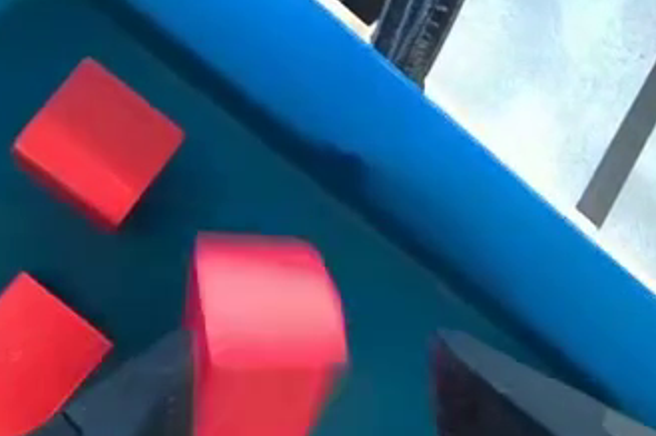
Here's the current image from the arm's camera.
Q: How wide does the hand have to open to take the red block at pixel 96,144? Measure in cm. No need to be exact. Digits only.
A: 3
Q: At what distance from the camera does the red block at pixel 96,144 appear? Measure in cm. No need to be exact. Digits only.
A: 16
